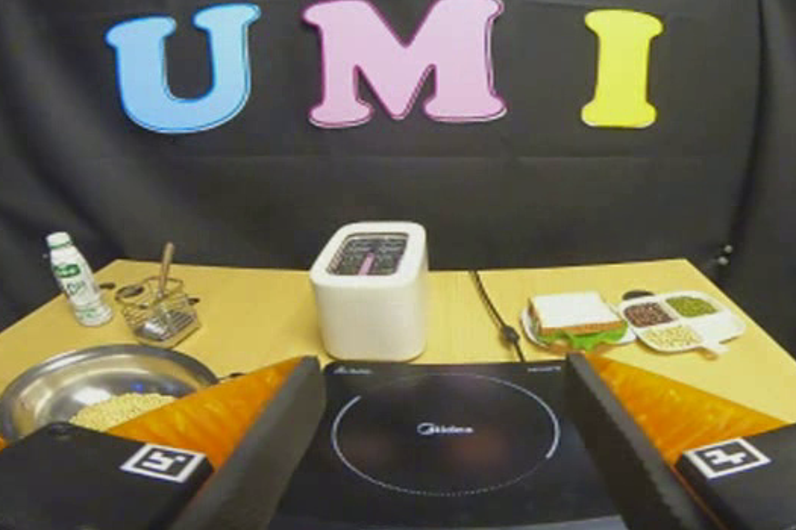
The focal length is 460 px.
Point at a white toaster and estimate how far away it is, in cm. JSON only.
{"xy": [369, 270], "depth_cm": 50.9}
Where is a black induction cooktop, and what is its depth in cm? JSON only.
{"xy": [443, 485], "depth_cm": 27.5}
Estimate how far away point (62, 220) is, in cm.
77.8
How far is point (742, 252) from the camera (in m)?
0.825
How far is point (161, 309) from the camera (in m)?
0.516
